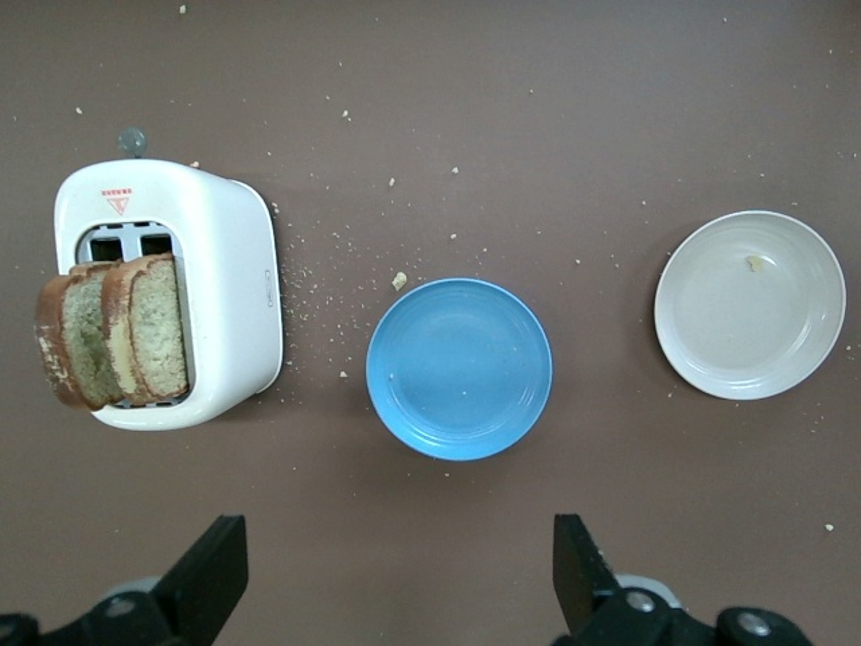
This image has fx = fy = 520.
Before I do anything, I need to know how wide the blue plate is.
a: 13.1 centimeters b: 5.9 centimeters c: 19.7 centimeters d: 8.8 centimeters
Answer: c
Could you estimate how far the white toaster is from the camera?
a: 26.7 centimeters b: 40.6 centimeters
Answer: b
How far would I have to move to get from the blue plate located at (459, 353) to the white toaster located at (127, 209) in a straight line?
a: 33.7 centimeters b: 70.1 centimeters c: 7.8 centimeters d: 16.2 centimeters
Answer: a
Which sits in front relative to the camera, the bread slice located at (139, 292) or the blue plate?
a: the bread slice b: the blue plate
Answer: a
